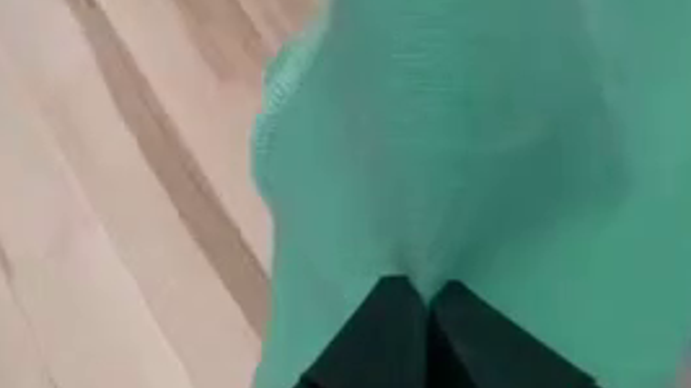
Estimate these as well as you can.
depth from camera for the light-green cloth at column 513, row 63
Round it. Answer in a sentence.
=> The range from the camera to the light-green cloth at column 513, row 63 is 10 cm.
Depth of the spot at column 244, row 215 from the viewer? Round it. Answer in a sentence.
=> The range from the camera to the spot at column 244, row 215 is 31 cm.
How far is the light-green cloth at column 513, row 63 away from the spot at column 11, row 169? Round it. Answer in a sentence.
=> The vector from the light-green cloth at column 513, row 63 to the spot at column 11, row 169 has a length of 28 cm.
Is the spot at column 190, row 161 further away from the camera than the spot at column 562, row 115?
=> yes
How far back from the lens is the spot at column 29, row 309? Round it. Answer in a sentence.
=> In this image, the depth of the spot at column 29, row 309 is roughly 32 cm.
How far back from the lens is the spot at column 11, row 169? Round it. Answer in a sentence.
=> The spot at column 11, row 169 sits 34 cm from the camera.
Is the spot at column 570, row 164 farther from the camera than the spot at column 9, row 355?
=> no
